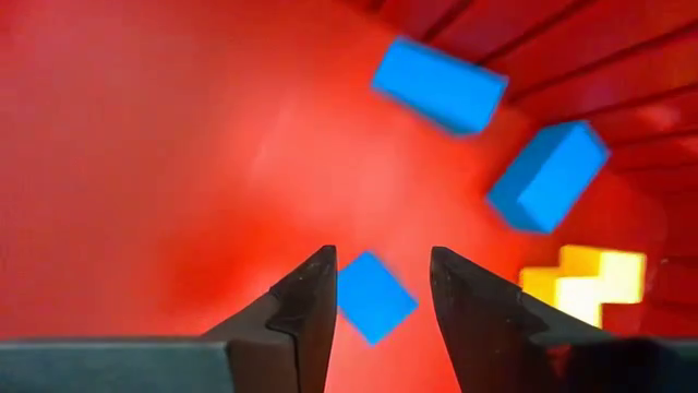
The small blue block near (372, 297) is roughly 1.5 inches across.
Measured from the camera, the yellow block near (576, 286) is 7.8 inches away.
